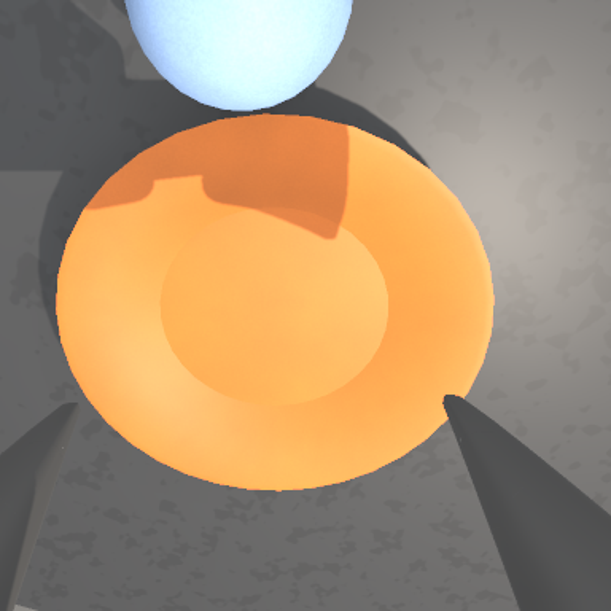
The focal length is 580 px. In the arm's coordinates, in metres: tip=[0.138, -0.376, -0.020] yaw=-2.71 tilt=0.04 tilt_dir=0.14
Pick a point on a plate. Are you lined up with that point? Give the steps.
Plate: pixel (274, 301)
Spot straight below the gripper: (267, 288)
Gap right in the image ≈ 0.003 m
Gap up in the image ≈ -0.006 m
Image right, in the arm's axes = (cos(yaw), sin(yaw)) = (cos(-2.71), sin(-2.71)) = (-0.908, -0.418)
Image up, in the arm's axes = (-sin(yaw), cos(yaw)) = (0.418, -0.908)
Move = gap right * image right + gap up * image up = 0.003 * (-0.908, -0.418) + (-0.006) * (0.418, -0.908) = (-0.005, 0.004) m
New position = tip + move = (0.138, -0.376) + (-0.005, 0.004) = (0.133, -0.372) m
Length of the move = sqrt((-0.005)^2 + 0.004^2) = 0.006 m
Lined up (within 0.02 m)? 0.006 < 0.02, so yes
